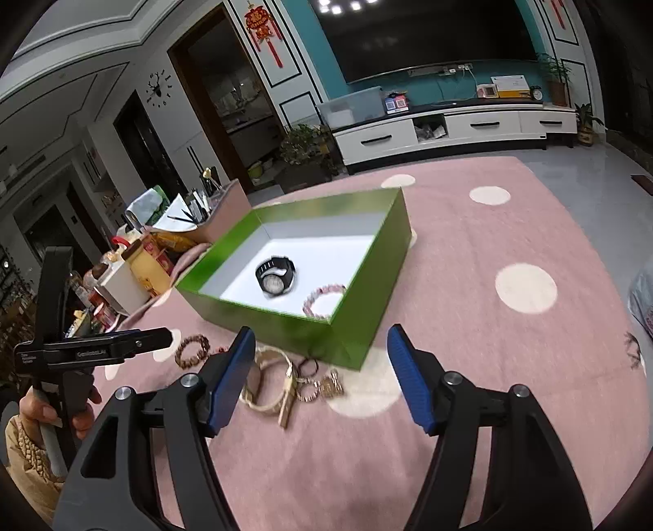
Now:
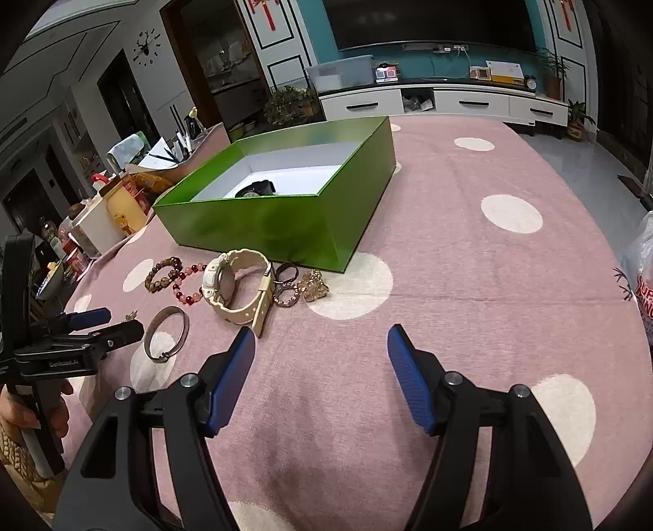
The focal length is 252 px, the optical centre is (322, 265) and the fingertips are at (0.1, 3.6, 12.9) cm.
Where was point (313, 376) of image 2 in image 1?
[332, 463]
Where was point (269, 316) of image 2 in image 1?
[293, 410]
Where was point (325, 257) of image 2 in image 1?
[343, 354]
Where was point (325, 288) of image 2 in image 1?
[342, 388]
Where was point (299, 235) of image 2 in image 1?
[319, 334]
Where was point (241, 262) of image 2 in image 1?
[265, 356]
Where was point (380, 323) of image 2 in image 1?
[391, 421]
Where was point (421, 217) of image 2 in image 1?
[435, 303]
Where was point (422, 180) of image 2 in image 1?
[438, 254]
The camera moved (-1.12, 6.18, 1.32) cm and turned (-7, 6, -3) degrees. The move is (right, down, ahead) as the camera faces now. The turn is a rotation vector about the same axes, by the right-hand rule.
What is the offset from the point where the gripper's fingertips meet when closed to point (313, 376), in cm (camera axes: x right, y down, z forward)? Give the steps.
Same point in image 1: (332, 463)
Lens distortion: too large to triangulate
Estimated depth ≈ 15.1 cm
Right of the camera ≈ -0.6 cm
Down from the camera ≈ 7.2 cm
Offset = (right, down, depth) - fingertips = (-0.6, 7.2, 15.1) - (0.1, 3.6, 12.9) = (-0.7, 3.6, 2.2) cm
Between the fingers? no
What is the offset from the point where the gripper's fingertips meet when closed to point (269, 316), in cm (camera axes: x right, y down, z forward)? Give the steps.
Same point in image 1: (293, 410)
Lens distortion: too large to triangulate
Estimated depth ≈ 19.5 cm
Right of the camera ≈ -4.2 cm
Down from the camera ≈ 4.1 cm
Offset = (right, down, depth) - fingertips = (-4.2, 4.1, 19.5) - (0.1, 3.6, 12.9) = (-4.3, 0.5, 6.6) cm
Between the fingers? no
